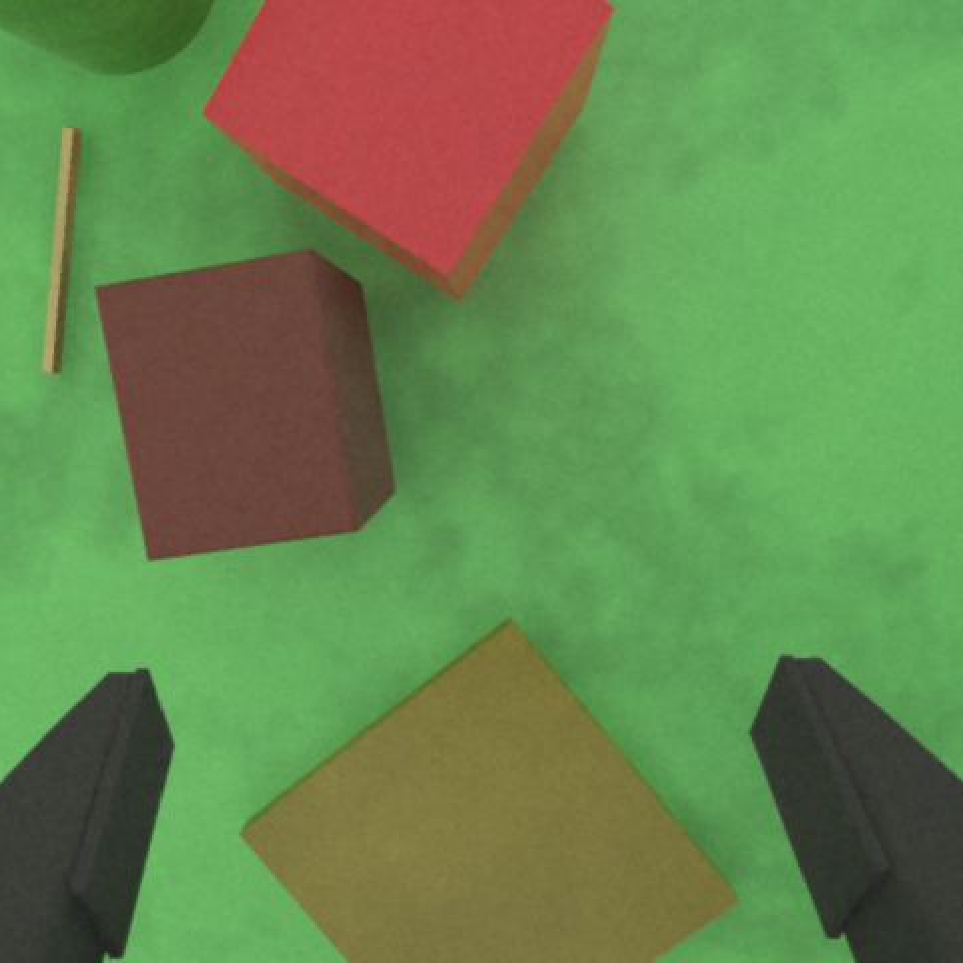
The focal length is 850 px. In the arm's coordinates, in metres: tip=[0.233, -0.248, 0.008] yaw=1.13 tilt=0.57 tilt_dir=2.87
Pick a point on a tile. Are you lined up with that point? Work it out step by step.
Tile: at (488, 829)
Going straight down, the gripper lands at: (481, 554)
Gap right in the image ≈ 0.001 m
Gap up in the image ≈ -0.070 m
Image right, in the arm's axes = (cos(yaw), sin(yaw)) = (cos(1.13), sin(1.13)) = (0.427, 0.904)
Image up, in the arm's axes = (-sin(yaw), cos(yaw)) = (-0.904, 0.427)
Move = gap right × image right + gap up × image up = 0.001 × (0.427, 0.904) + (-0.070) × (-0.904, 0.427) = (0.064, -0.029) m
New position = tip + move = (0.233, -0.248) + (0.064, -0.029) = (0.297, -0.277) m
Length of the move = √(0.064² + (-0.029)²) = 0.070 m
Lined up (within 0.02 m)? 0.070 ≥ 0.02, so no
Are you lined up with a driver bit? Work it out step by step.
Driver bit: at (63, 249)
Going straight down, the gripper lands at: (481, 554)
Gap right in the image ≈ -0.105 m
Gap up in the image ≈ 0.079 m
Image right, in the arm's axes = (cos(yaw), sin(yaw)) = (cos(1.13), sin(1.13)) = (0.427, 0.904)
Image up, in the arm's axes = (-sin(yaw), cos(yaw)) = (-0.904, 0.427)
Move = gap right × image right + gap up × image up = -0.105 × (0.427, 0.904) + 0.079 × (-0.904, 0.427) = (-0.116, -0.061) m
New position = tip + move = (0.233, -0.248) + (-0.116, -0.061) = (0.117, -0.309) m
Length of the move = √((-0.116)² + (-0.061)²) = 0.131 m
Lined up (within 0.02 m)? 0.131 ≥ 0.02, so no
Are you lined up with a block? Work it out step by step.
Block: at (247, 402)
Going straight down, the gripper lands at: (481, 554)
Gap right in the image ≈ -0.042 m
Gap up in the image ≈ 0.041 m
Image right, in the arm's axes = (cos(yaw), sin(yaw)) = (cos(1.13), sin(1.13)) = (0.427, 0.904)
Image up, in the arm's axes = (-sin(yaw), cos(yaw)) = (-0.904, 0.427)
Move = gap right × image right + gap up × image up = -0.042 × (0.427, 0.904) + 0.041 × (-0.904, 0.427) = (-0.055, -0.020) m
New position = tip + move = (0.233, -0.248) + (-0.055, -0.020) = (0.178, -0.268) m
Length of the move = √((-0.055)² + (-0.020)²) = 0.059 m
Lined up (within 0.02 m)? 0.059 ≥ 0.02, so no
